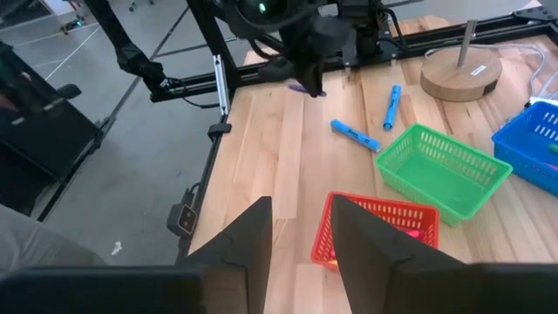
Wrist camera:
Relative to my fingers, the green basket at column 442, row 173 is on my right.
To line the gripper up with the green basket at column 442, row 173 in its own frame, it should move 26.5 centimetres to the right and 13.1 centimetres down.
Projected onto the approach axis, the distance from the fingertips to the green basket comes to 33.3 centimetres.
